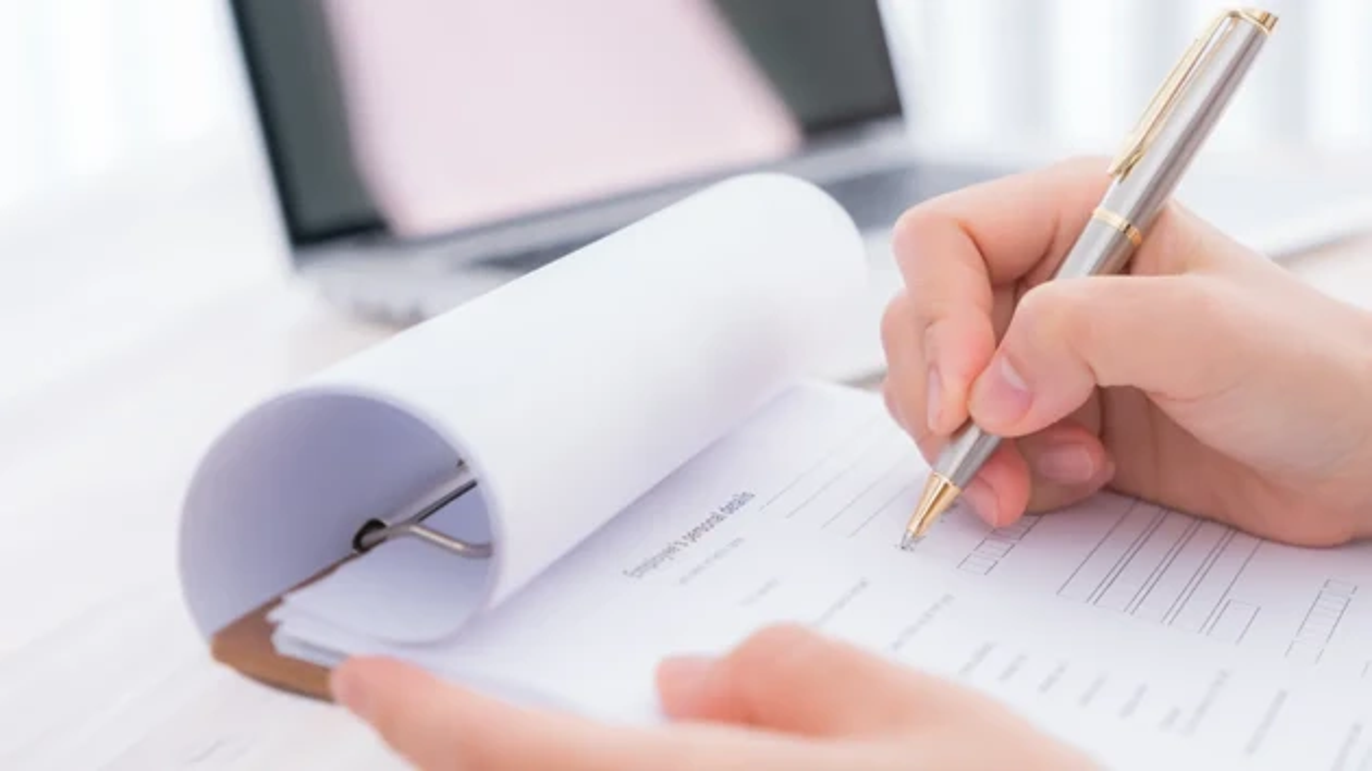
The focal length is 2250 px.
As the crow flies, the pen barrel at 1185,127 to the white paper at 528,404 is 21 cm.
